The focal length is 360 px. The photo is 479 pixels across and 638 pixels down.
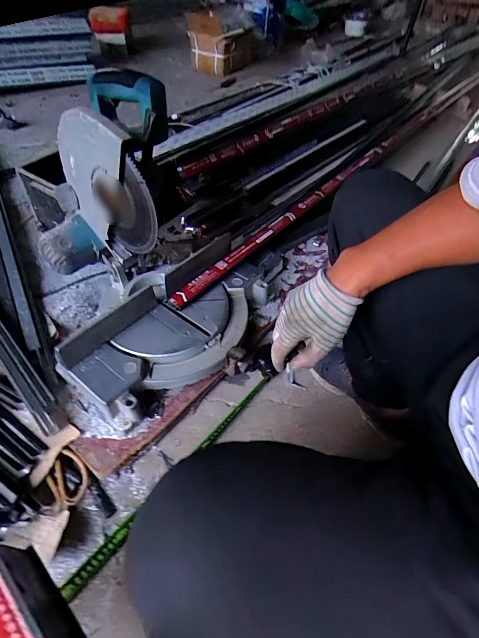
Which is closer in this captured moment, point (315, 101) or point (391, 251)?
point (391, 251)

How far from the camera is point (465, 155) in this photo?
158.9 centimetres

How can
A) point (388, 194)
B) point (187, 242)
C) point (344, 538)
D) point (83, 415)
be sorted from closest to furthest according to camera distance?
point (344, 538) → point (388, 194) → point (83, 415) → point (187, 242)

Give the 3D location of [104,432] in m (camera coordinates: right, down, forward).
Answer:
(-0.254, 0.214, 0.674)

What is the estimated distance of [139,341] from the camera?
71.5 centimetres

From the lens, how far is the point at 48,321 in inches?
33.06

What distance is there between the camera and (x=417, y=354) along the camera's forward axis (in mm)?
479

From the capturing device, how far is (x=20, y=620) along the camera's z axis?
0.251 metres

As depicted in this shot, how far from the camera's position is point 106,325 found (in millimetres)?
703

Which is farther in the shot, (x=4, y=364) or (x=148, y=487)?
(x=4, y=364)

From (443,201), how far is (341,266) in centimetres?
12.7

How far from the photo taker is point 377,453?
71.1 centimetres

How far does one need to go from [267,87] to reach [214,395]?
186.4 centimetres

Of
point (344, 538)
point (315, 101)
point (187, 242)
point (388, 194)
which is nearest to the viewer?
point (344, 538)

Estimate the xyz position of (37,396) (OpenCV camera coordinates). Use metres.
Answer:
(-0.390, 0.150, 0.690)

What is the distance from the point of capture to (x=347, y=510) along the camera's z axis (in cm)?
22.3

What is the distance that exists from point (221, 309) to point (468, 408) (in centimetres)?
54.3

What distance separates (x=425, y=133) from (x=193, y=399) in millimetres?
1567

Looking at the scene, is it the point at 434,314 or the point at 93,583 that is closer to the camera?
the point at 434,314

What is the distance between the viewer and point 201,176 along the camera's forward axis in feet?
3.711

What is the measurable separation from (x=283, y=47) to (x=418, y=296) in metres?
2.405

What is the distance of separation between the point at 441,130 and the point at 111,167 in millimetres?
1659

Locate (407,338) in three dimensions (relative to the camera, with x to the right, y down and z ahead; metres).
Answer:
(0.227, 0.026, 0.483)
